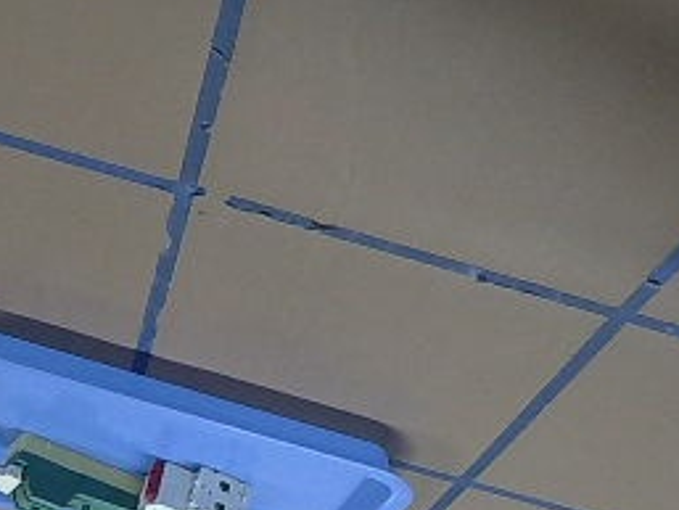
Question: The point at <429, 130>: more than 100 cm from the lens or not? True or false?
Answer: False.

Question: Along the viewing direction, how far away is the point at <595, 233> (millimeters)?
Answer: 603 mm.

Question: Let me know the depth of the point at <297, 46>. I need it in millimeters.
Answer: 530 mm.

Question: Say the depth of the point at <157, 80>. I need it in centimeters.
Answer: 56.2 cm.

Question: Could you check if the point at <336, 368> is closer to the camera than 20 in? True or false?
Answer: False.

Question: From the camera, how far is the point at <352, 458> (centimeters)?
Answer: 79.9 cm.

